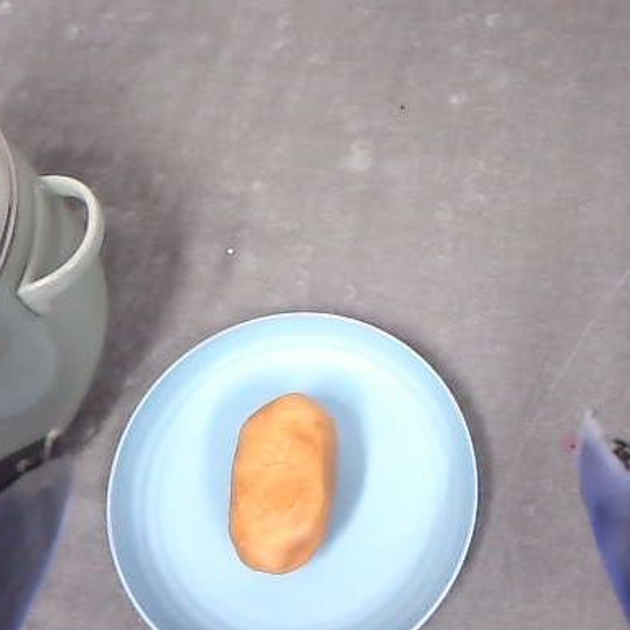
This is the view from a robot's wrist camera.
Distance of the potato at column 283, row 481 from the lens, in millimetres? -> 359 millimetres
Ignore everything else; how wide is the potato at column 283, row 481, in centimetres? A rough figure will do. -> 5 centimetres
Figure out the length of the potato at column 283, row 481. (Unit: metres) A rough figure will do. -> 0.09 metres
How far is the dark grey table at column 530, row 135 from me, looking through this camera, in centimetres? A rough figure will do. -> 52 centimetres
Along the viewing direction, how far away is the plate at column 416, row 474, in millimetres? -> 408 millimetres
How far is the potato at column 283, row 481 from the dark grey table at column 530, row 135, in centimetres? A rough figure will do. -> 31 centimetres
